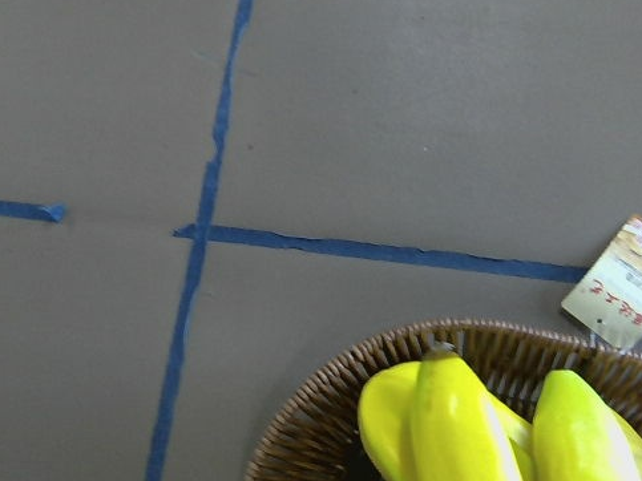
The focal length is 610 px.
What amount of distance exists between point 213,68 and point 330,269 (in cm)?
15.3

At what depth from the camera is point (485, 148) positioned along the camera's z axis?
14.74 inches

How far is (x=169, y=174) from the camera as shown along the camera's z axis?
385 millimetres

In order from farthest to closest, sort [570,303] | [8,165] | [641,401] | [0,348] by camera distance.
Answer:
[8,165], [0,348], [570,303], [641,401]

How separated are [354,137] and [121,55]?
165 mm

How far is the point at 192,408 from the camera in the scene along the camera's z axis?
1.156ft

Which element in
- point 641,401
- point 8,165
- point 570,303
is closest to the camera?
point 641,401

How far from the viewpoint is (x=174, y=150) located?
38.8 centimetres

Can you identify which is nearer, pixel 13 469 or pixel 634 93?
pixel 13 469

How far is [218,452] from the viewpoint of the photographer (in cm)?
34.6

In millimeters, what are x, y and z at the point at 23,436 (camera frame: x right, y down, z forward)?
(-175, 115, 356)

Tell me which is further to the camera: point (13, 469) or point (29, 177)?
point (29, 177)

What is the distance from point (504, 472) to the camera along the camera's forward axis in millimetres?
235

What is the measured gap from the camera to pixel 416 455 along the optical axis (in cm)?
24.9

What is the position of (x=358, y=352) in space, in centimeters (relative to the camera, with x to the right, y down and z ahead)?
(1.9, 5.6, 30.8)

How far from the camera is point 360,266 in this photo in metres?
0.364

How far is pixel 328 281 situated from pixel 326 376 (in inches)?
2.81

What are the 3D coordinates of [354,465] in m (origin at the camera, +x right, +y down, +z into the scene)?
(0.018, 0.121, 0.330)

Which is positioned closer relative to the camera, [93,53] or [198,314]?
[198,314]

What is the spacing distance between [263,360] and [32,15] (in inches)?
11.21

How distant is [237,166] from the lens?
38.3 centimetres

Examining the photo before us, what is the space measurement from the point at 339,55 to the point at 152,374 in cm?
22.9

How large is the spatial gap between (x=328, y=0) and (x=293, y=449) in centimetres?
28.0
